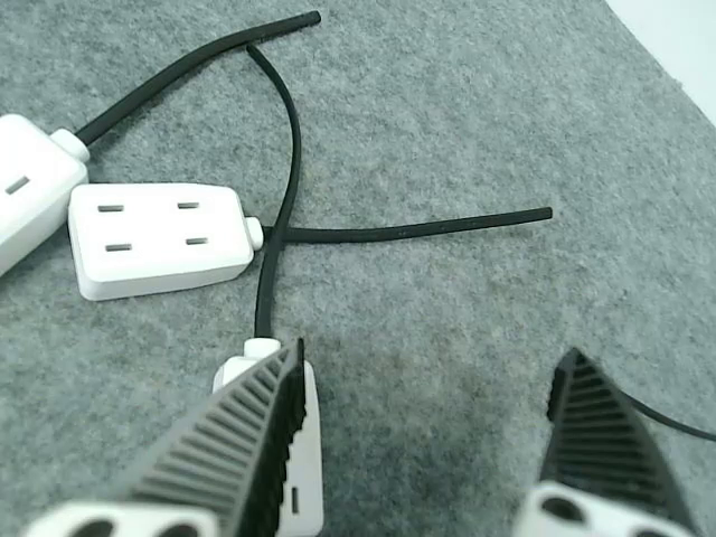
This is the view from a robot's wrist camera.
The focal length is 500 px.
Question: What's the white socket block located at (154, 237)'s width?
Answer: The white socket block located at (154, 237) measures 3.2 cm across.

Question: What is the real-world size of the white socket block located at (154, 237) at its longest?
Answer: From one end to the other, the white socket block located at (154, 237) is roughly 5.6 cm.

